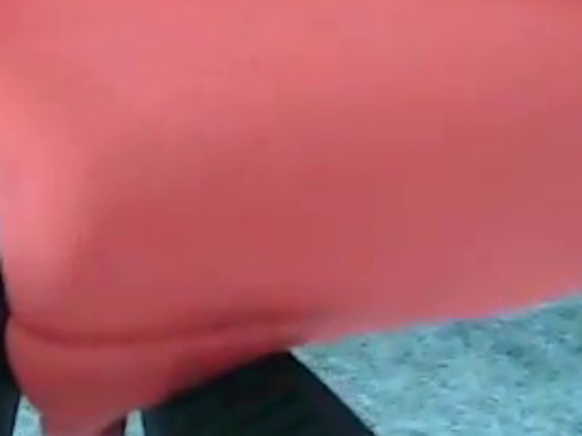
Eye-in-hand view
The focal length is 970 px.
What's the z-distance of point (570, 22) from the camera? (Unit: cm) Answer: 11 centimeters.
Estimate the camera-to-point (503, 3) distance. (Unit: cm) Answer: 11 centimeters.
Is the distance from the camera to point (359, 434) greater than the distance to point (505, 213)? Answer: No.
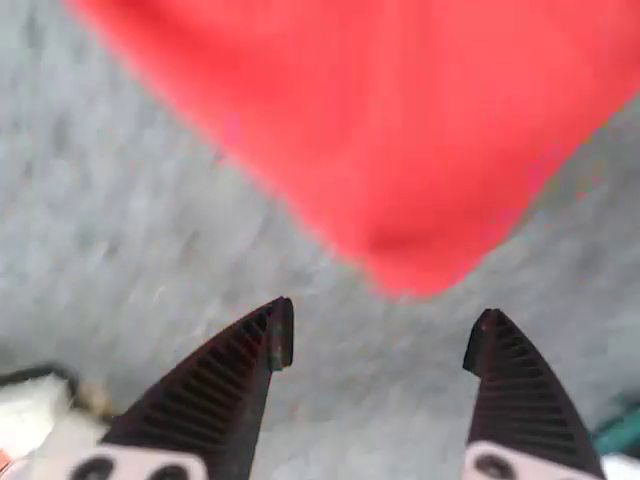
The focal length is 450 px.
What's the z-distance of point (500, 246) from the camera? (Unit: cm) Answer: 18 centimeters.
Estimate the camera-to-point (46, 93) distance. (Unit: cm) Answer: 17 centimeters.
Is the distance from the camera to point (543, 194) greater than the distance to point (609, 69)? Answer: Yes.
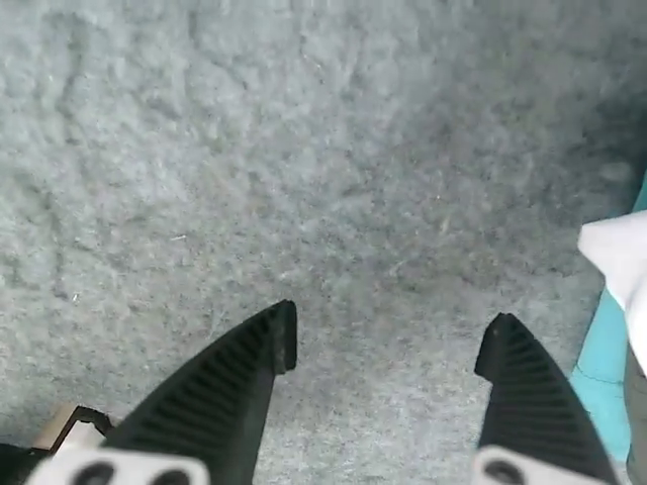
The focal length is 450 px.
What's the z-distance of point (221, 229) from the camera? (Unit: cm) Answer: 19 centimeters.
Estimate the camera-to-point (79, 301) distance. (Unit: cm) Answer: 21 centimeters.
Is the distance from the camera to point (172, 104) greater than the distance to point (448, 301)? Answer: No.
